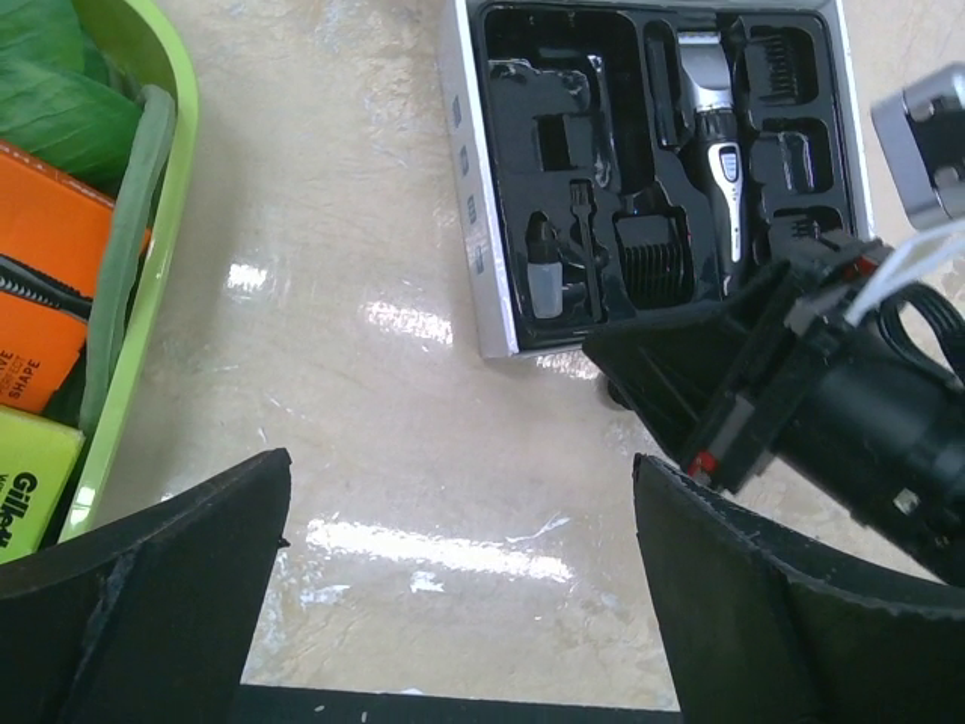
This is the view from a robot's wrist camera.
Operator: Is 'go left' good advice for getting the gripper to the clipper near x=712, y=144, judging by the camera view?
Robot: no
Operator: After the wrist spins the camera 180 degrees about its viewing axis, where does the green tray near x=143, y=196 appear, left or right?
Robot: right
